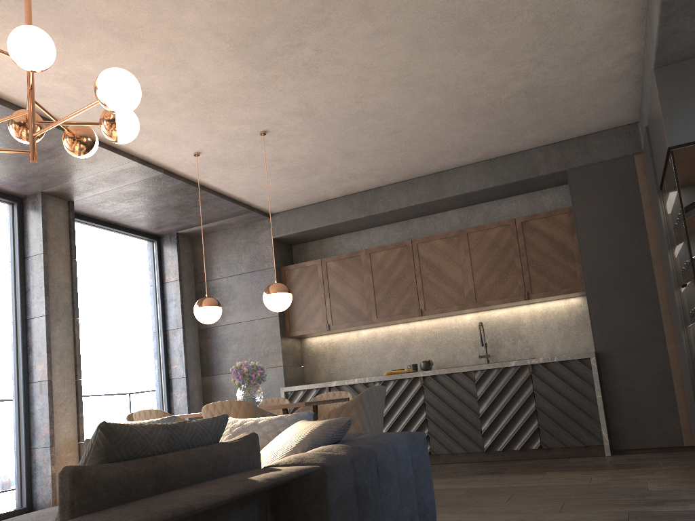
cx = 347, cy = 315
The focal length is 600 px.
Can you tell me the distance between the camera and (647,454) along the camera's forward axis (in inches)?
208

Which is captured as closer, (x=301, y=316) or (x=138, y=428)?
(x=138, y=428)

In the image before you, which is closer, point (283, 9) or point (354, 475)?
point (354, 475)

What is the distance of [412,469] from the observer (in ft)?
8.91

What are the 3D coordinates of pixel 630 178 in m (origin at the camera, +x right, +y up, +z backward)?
(2.65, 1.28, -5.63)

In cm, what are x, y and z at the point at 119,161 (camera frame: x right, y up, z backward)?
(-199, 134, -524)

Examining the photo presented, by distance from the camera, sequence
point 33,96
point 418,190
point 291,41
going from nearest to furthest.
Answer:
point 33,96
point 291,41
point 418,190

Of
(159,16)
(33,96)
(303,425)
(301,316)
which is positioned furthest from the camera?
(301,316)

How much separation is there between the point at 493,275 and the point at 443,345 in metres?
1.02

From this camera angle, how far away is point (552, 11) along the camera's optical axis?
3.80 meters

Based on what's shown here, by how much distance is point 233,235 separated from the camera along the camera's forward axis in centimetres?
749

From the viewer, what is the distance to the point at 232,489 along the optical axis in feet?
5.08

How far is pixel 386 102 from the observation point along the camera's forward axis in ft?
15.6

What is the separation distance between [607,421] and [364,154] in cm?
339

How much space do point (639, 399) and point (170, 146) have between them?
4.74 meters

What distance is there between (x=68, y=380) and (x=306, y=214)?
3.15 meters

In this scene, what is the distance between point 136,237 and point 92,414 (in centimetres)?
221

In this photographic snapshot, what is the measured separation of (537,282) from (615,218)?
0.93m

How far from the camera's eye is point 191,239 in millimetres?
7761

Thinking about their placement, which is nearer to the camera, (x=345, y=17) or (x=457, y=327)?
(x=345, y=17)

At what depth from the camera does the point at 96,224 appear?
21.8 feet

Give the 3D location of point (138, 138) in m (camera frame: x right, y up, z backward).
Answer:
(-1.72, 1.46, -4.94)

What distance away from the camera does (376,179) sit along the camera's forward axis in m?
6.47
